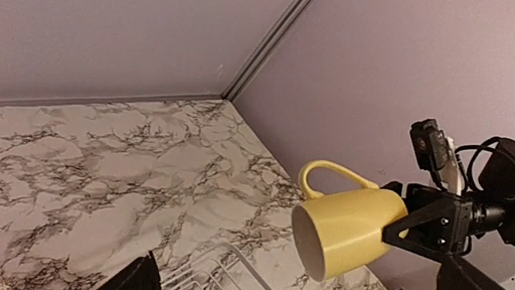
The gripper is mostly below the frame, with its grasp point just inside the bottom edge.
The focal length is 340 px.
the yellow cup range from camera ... 28 cm.
